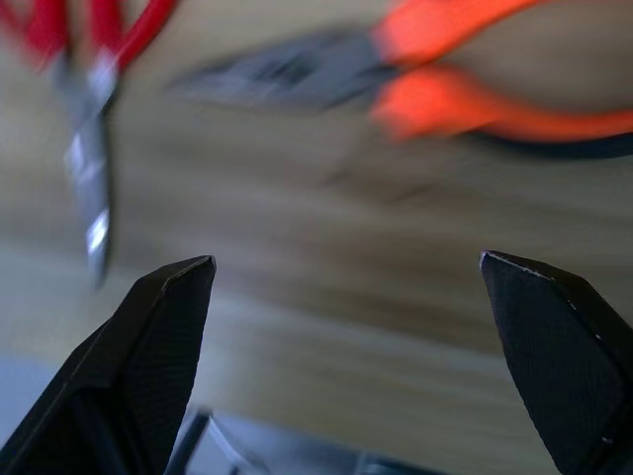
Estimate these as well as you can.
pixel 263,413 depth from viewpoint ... 170 millimetres.
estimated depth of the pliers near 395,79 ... 116 millimetres.
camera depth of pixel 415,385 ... 153 millimetres.
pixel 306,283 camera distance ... 155 millimetres.
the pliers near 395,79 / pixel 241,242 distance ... 82 millimetres.
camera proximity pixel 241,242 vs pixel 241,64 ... Pixel 241,64.
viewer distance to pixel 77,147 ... 150 millimetres.
